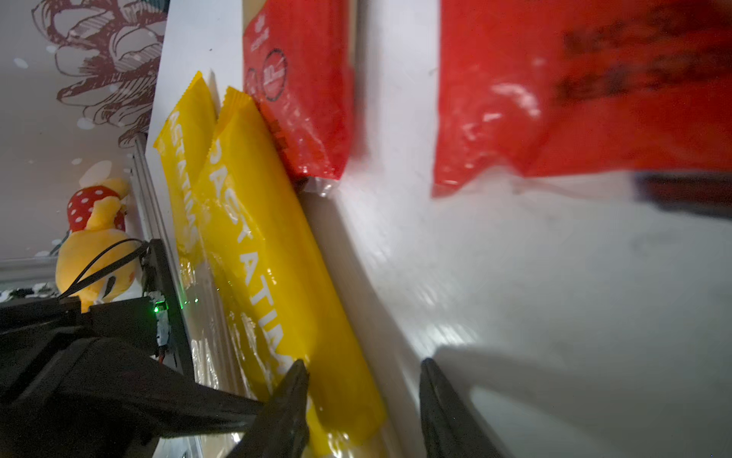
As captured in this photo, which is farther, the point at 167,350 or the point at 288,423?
the point at 167,350

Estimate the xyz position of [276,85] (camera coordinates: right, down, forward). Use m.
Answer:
(-0.041, -0.061, 0.119)

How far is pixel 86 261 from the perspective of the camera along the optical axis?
34.6 cm

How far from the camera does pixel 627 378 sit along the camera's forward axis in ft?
0.209

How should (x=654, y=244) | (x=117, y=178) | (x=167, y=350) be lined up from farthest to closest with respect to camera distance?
(x=117, y=178) → (x=167, y=350) → (x=654, y=244)

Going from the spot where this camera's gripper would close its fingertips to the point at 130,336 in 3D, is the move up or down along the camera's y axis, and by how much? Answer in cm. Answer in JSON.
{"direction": "down", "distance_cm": 5.5}

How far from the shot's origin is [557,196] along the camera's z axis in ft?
0.236

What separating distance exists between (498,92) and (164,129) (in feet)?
0.909

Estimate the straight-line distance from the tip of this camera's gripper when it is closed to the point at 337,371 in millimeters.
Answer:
11

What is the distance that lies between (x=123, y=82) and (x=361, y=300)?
505mm

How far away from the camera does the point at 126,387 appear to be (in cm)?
10.2

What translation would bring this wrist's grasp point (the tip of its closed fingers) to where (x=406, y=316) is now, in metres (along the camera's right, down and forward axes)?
(0.018, -0.016, 0.009)

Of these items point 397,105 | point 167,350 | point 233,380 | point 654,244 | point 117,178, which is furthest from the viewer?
point 117,178

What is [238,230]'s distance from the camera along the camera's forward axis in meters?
0.125

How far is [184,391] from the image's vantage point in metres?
0.107

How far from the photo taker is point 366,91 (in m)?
0.115

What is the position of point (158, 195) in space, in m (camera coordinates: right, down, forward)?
(-0.280, -0.037, 0.348)

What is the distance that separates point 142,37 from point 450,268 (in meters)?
0.513

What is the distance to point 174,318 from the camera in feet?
0.925

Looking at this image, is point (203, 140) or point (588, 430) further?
point (203, 140)

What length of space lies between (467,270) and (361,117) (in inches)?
3.01

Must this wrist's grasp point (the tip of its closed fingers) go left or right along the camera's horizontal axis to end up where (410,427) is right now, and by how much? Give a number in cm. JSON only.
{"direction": "right", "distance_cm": 1.9}

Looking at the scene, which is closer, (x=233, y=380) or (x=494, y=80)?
(x=494, y=80)

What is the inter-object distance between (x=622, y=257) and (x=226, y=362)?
193 mm

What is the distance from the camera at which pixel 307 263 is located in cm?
11.3

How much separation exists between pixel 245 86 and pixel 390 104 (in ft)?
0.292

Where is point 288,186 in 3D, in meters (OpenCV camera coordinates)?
(-0.037, -0.017, 0.126)
